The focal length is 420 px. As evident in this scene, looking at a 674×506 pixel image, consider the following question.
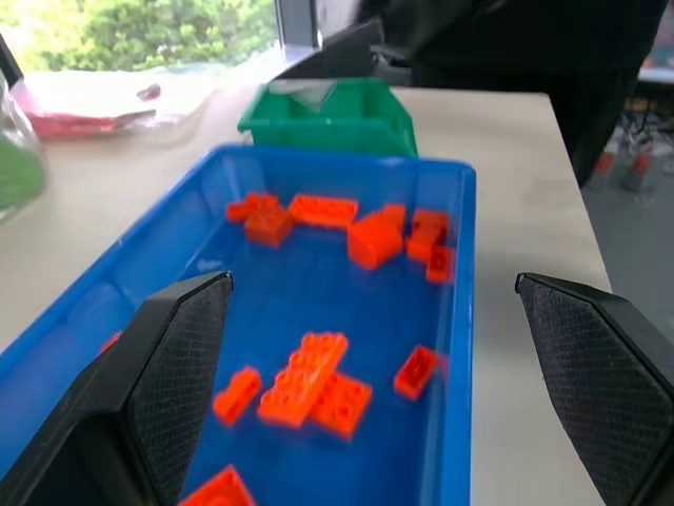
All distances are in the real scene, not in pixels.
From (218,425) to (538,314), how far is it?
20.1cm

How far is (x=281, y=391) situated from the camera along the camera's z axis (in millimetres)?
231

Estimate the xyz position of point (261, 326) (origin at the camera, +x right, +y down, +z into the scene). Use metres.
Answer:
(-0.051, 0.048, 0.286)

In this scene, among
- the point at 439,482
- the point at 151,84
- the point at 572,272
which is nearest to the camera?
the point at 439,482

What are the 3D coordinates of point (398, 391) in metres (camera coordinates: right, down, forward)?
(0.036, 0.078, 0.240)

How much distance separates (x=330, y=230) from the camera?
1.177ft

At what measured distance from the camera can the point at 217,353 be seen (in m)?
0.090

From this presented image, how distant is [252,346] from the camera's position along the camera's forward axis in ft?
0.897

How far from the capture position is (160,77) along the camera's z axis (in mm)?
657

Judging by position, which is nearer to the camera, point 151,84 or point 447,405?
point 447,405

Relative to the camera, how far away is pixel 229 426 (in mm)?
233

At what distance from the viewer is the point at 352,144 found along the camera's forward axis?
1.245 feet

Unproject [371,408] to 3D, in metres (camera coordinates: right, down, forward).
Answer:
(0.020, 0.086, 0.234)

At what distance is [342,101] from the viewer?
18.11 inches

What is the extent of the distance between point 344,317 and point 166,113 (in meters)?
0.446

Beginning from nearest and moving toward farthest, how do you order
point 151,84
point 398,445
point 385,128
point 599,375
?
1. point 599,375
2. point 398,445
3. point 385,128
4. point 151,84

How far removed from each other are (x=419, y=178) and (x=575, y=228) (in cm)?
14.8

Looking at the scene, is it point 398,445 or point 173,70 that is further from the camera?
point 173,70

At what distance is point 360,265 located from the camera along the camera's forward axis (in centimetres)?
32.3

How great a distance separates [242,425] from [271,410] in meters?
0.022

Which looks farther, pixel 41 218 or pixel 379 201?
pixel 41 218

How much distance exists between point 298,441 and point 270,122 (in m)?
0.270

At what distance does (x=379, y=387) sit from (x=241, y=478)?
8.9 centimetres
